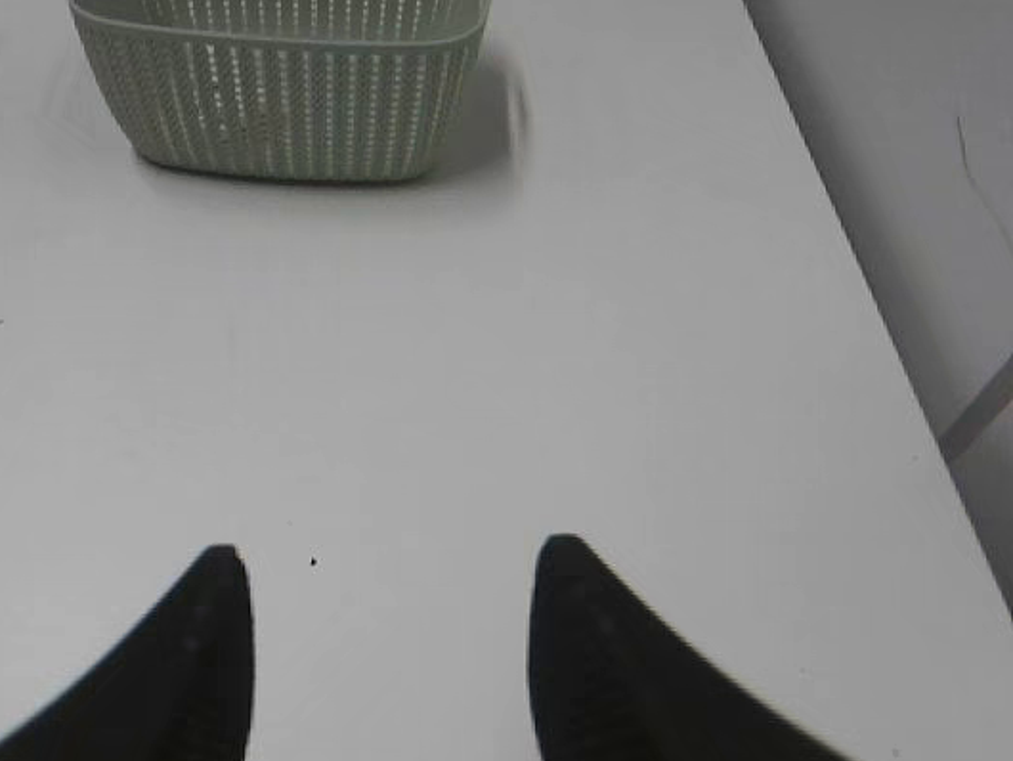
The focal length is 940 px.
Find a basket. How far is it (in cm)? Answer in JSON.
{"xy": [278, 81], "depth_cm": 44.9}
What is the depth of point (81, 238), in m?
0.479
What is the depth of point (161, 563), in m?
0.372
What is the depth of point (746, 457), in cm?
41.1
